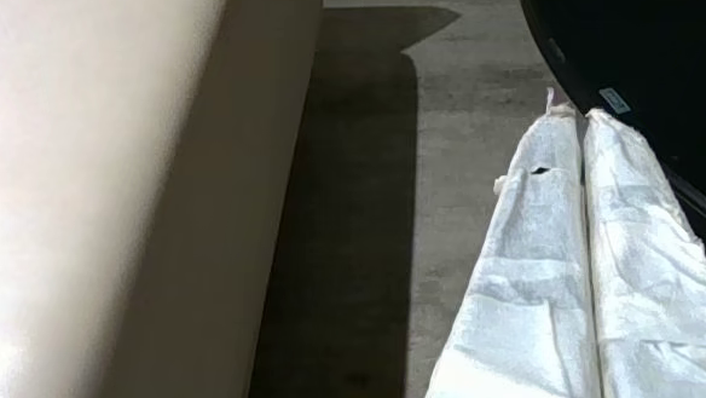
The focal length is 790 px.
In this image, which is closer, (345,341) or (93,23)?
(93,23)

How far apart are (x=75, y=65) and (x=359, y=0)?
34.66 inches

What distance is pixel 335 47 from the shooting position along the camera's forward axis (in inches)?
51.28

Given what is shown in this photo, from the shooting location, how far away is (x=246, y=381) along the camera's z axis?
2.202 feet

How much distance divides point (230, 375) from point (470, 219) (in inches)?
17.94

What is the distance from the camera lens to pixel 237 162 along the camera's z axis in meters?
0.655

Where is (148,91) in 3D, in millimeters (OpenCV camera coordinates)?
(-131, -72, 550)

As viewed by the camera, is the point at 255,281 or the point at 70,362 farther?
the point at 255,281

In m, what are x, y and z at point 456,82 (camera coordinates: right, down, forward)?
(0.163, -0.180, 1.204)

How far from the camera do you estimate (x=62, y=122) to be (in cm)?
53.1

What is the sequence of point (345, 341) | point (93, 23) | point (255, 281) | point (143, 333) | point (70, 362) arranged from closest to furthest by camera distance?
point (70, 362)
point (143, 333)
point (93, 23)
point (255, 281)
point (345, 341)

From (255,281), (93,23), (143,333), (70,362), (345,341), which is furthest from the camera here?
(345,341)

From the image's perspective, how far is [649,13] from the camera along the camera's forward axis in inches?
21.37

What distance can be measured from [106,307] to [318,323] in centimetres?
49.6

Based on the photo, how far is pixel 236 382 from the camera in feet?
2.116

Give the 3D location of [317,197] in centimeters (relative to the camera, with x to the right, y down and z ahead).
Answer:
(-4.2, -0.1, 106.7)

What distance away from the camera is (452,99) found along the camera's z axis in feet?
3.848

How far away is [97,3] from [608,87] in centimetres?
38.3

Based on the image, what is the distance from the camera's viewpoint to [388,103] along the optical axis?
1186mm

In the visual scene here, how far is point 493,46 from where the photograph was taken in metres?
1.256

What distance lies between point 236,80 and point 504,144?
20.73 inches

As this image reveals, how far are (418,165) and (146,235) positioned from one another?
2.094ft

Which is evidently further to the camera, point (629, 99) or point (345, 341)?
point (345, 341)
